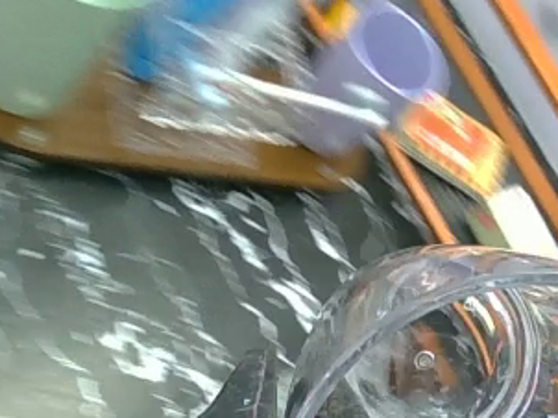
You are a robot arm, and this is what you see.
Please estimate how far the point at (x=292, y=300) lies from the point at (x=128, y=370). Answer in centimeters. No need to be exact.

~14 cm

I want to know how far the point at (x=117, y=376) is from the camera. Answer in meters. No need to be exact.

~0.44 m

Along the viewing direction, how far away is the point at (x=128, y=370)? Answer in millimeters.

~447 mm

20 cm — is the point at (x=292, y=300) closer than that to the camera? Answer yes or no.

no

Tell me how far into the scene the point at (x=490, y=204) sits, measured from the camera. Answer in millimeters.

~637 mm

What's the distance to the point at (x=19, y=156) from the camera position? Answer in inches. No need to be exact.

~19 in

